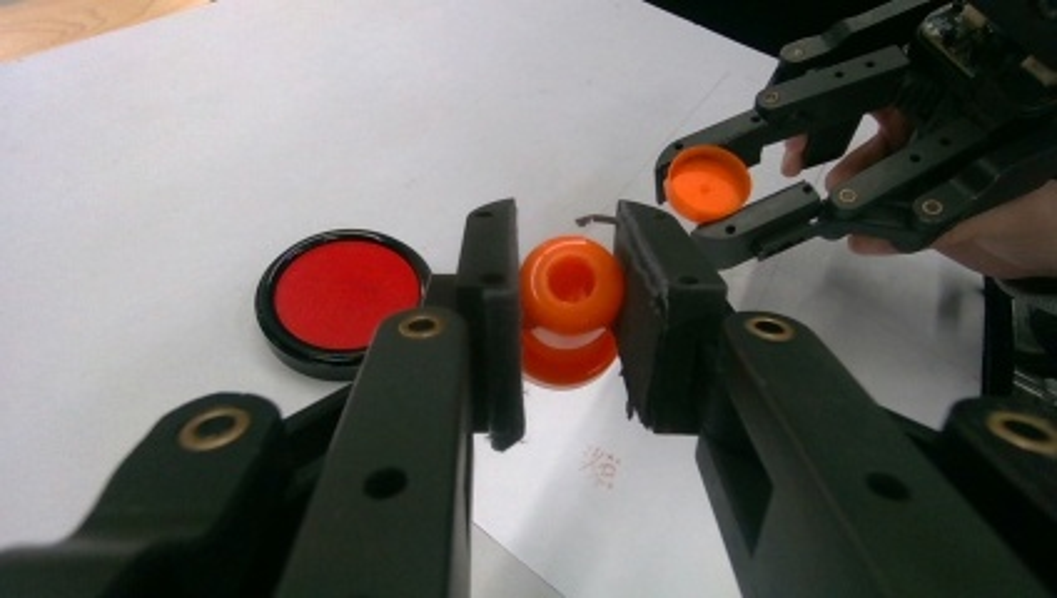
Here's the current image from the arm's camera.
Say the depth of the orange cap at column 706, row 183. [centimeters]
Close to 17.8 centimeters.
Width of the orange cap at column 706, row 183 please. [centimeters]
About 2.7 centimeters, judging by the image.
